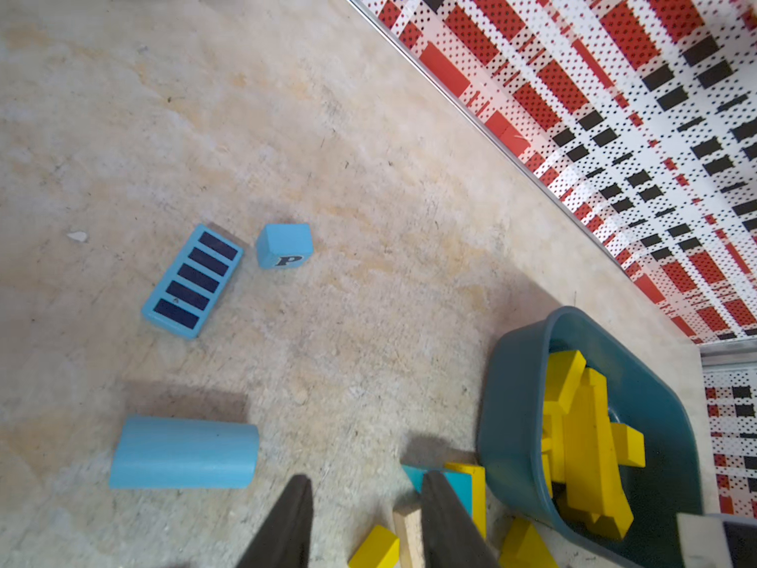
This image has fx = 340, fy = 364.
- In a frame centered on the small yellow block at [373, 558] with image x pointing right, is the x coordinate of the blue cylinder at [185, 453] positive or negative?
- Negative
- If the small yellow block at [373, 558] were moved halfway toward the blue cylinder at [185, 453], would it then be left of the blue cylinder at [185, 453] in the camera's view?
- No
- Suppose the image is mirrored top-to-bottom; is the blue cylinder at [185, 453] then positioned higher in it than the blue cube at [285, 244]?
- Yes
